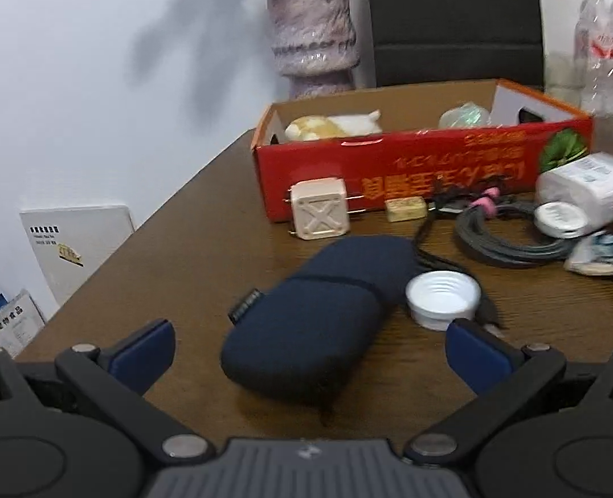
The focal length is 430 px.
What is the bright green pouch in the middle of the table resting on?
The pouch in the middle is dark navy, not bright green, and it rests on the brown table.
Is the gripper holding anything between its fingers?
No, the gripper's fingers are open and not holding anything.
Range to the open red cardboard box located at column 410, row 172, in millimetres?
347mm
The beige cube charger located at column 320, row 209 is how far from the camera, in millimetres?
329mm
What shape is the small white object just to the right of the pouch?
Round, like a short cylinder
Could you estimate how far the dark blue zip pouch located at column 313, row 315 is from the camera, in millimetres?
203mm
